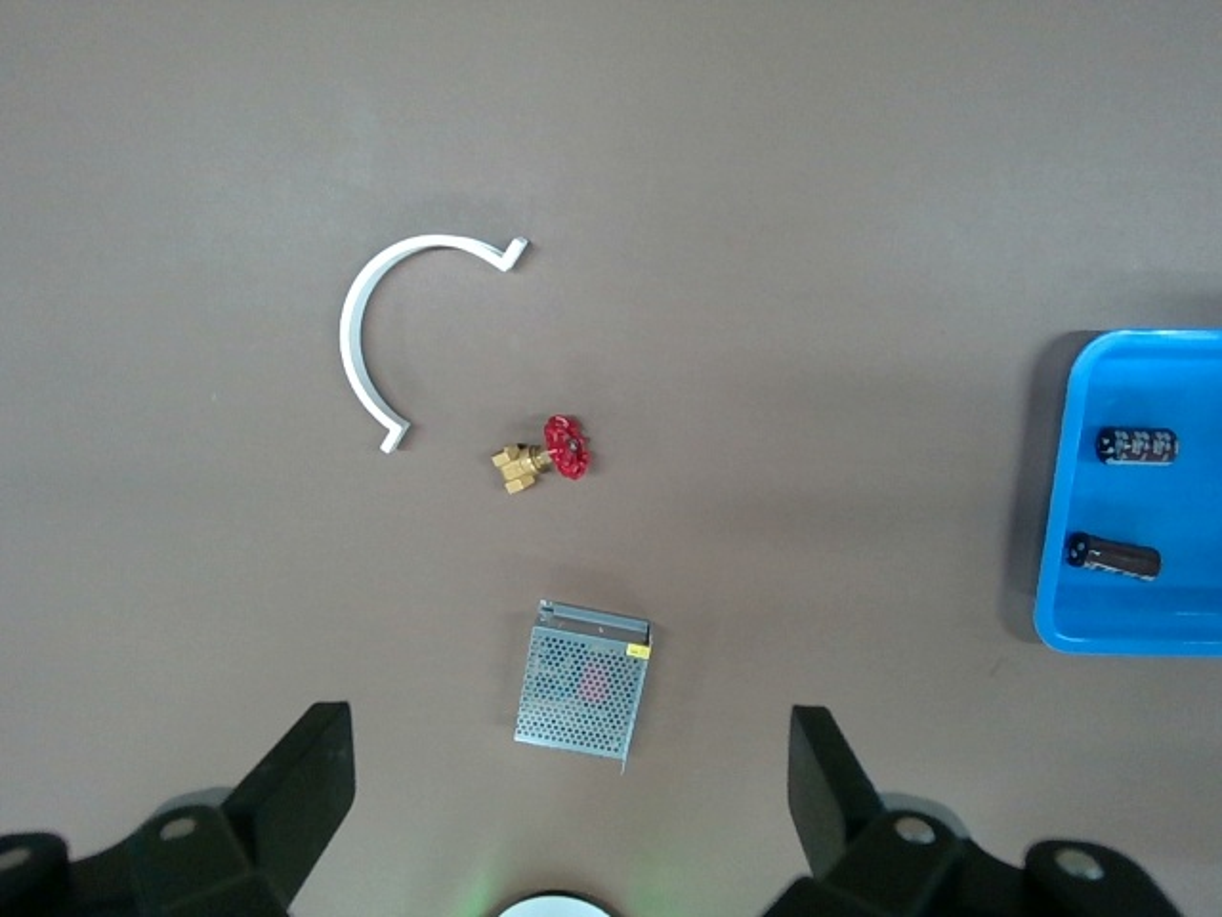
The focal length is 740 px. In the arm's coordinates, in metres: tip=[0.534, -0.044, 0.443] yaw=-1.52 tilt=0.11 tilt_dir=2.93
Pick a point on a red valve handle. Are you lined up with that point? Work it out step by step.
Red valve handle: pixel (562, 430)
Going straight down, the gripper lands at: (620, 436)
Offset right in the image ≈ -0.044 m
Offset up in the image ≈ 0.010 m
Image right, in the arm's axes = (cos(yaw), sin(yaw)) = (cos(-1.52), sin(-1.52)) = (0.051, -0.999)
Image up, in the arm's axes = (-sin(yaw), cos(yaw)) = (0.999, 0.051)
Move = offset right × image right + offset up × image up = -0.044 × (0.051, -0.999) + 0.010 × (0.999, 0.051) = (0.008, 0.044) m
Goal = tip + move = (0.534, -0.044) + (0.008, 0.044) = (0.542, 0.000) m
Distance to move = √(0.008² + 0.044²) = 0.045 m
Lined up (within 0.02 m)? 0.045 ≥ 0.02, so no
